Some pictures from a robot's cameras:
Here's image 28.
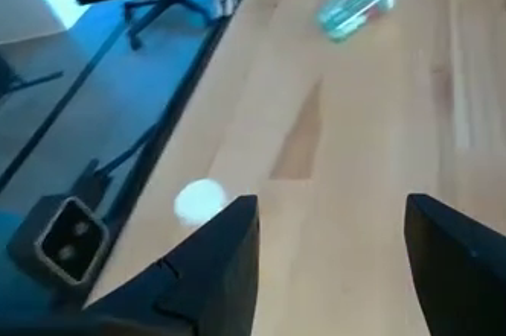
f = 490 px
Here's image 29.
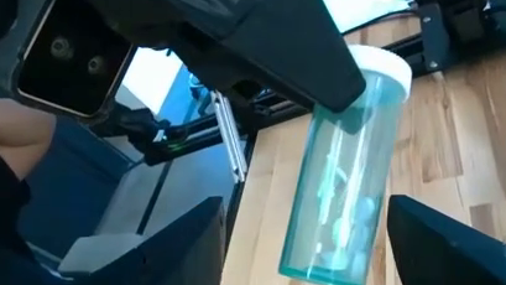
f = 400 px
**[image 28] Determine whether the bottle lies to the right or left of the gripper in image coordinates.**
Right

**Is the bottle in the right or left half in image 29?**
Right

